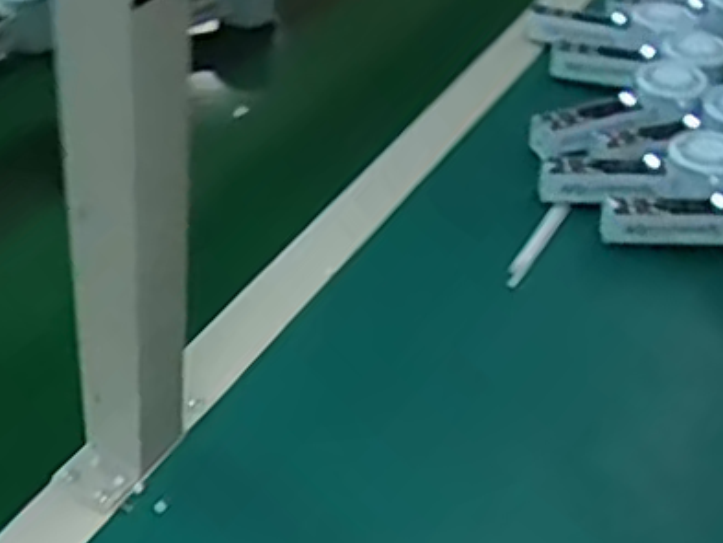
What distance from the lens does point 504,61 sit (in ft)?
3.549

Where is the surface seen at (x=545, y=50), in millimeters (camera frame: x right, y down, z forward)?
(174, -208, 1018)

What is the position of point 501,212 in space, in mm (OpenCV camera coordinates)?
(111, -46, 849)

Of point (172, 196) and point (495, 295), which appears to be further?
point (495, 295)

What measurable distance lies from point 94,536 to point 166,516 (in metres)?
0.040

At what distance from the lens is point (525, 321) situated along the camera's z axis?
74.6 centimetres

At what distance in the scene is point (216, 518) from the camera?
0.591 meters

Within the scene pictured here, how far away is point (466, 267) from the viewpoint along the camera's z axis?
769 millimetres

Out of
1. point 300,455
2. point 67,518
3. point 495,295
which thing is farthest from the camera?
point 495,295

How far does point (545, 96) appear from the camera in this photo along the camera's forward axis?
976 mm

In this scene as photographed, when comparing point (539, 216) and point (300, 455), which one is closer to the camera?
point (300, 455)

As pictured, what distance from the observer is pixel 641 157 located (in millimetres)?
834

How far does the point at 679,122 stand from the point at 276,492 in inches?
18.85

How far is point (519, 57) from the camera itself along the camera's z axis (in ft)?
3.474

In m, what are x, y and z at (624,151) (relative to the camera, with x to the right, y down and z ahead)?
(0.209, -0.095, 0.856)

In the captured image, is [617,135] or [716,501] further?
[617,135]

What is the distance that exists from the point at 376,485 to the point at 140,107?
28.7cm

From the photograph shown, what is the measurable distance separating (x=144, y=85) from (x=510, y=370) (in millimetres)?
370

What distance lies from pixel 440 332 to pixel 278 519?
18.6cm

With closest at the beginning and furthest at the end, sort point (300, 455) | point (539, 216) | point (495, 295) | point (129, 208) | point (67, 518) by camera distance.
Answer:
point (129, 208) → point (67, 518) → point (300, 455) → point (495, 295) → point (539, 216)

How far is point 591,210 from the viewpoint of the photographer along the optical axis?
811mm

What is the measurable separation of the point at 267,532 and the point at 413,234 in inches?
10.85

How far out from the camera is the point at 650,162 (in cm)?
83.2
